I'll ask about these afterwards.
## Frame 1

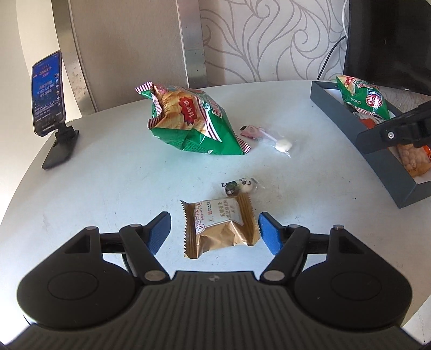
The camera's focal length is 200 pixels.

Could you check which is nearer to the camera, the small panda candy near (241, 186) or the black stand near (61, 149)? the small panda candy
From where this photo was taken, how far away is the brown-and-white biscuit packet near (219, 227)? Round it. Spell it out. thirteen centimetres
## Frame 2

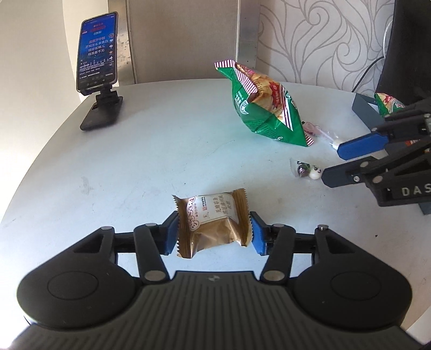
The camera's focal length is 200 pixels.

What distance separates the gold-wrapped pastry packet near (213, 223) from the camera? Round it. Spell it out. fourteen centimetres
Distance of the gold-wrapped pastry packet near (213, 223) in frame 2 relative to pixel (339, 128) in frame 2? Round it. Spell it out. twenty-nine centimetres
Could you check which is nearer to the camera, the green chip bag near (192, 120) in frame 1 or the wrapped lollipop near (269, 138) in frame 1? the green chip bag
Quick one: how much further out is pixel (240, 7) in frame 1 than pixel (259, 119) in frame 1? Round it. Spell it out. ten centimetres
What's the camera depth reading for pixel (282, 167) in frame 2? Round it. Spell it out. twenty-two centimetres
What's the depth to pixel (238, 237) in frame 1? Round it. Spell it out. thirteen centimetres
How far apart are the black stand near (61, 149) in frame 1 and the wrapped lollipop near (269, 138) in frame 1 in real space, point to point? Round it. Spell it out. thirty-seven centimetres
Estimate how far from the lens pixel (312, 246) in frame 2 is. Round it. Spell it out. nine centimetres
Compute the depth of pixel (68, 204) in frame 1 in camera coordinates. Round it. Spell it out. twenty-one centimetres
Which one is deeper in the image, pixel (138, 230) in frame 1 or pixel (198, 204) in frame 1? pixel (198, 204) in frame 1
